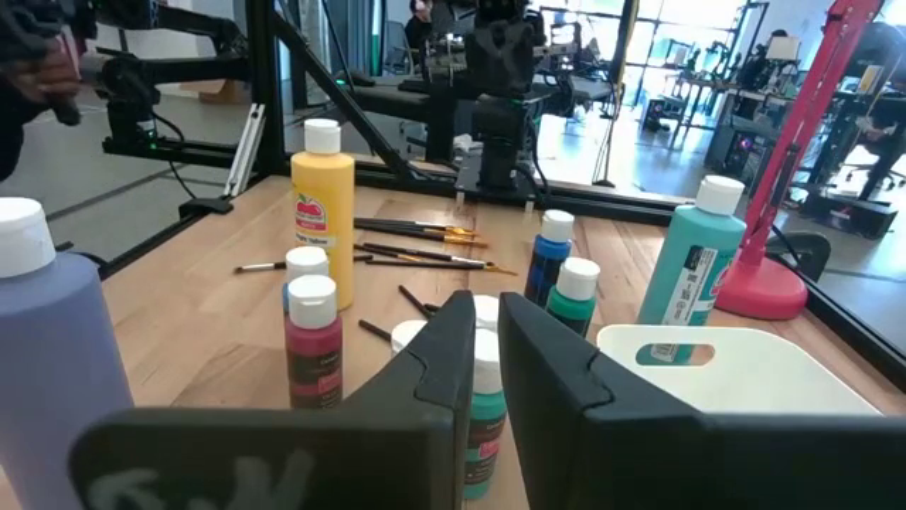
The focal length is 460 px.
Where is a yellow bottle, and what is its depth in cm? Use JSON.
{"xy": [322, 165], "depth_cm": 35.1}
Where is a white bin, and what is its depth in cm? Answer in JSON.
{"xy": [762, 376], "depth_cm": 30.9}
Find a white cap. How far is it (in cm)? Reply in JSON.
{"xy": [26, 242], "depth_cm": 16.8}
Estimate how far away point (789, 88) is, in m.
4.412
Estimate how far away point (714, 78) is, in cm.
448.0
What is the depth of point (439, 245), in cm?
56.0
